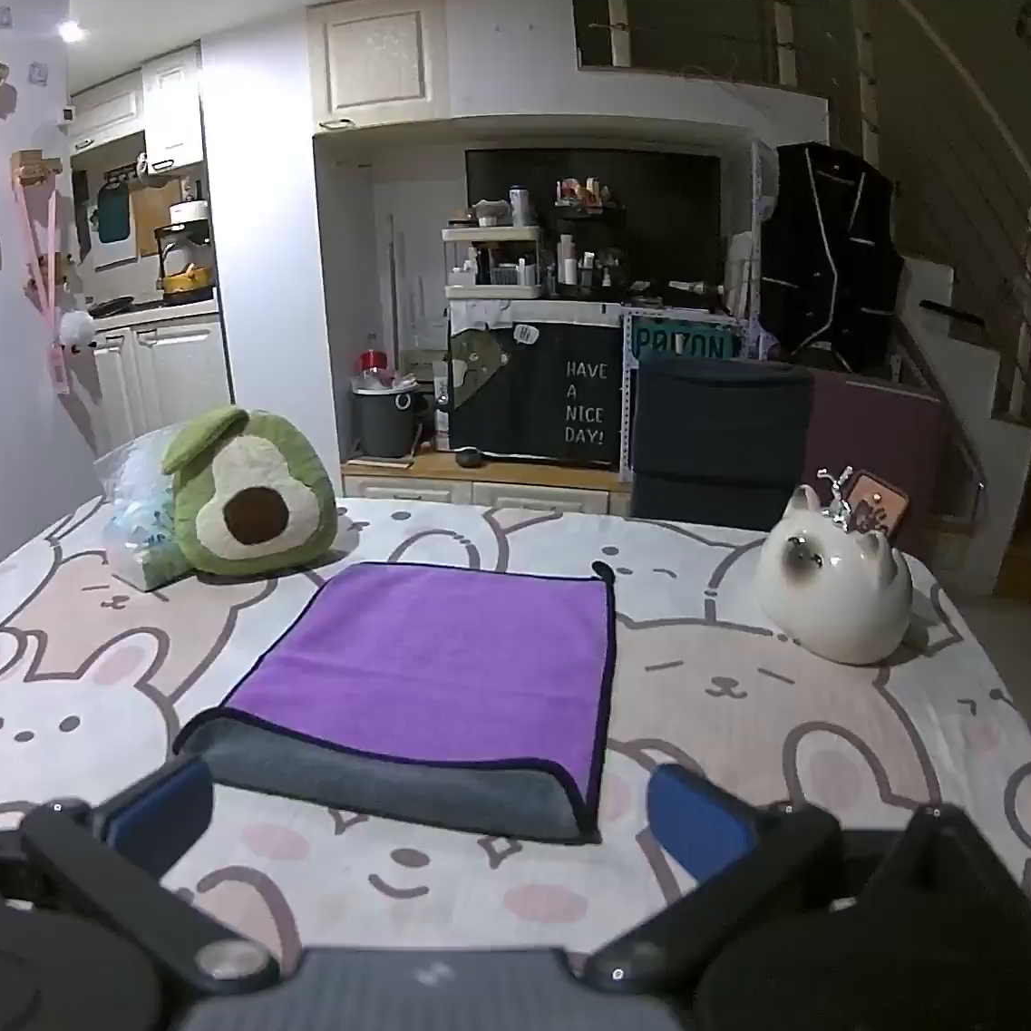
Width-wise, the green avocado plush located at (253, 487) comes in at 17.5 cm.
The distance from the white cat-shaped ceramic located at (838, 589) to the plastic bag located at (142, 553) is 69.8 cm.
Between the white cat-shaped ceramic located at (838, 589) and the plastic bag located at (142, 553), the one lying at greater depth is the plastic bag.
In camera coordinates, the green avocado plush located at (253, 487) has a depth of 69.9 cm.
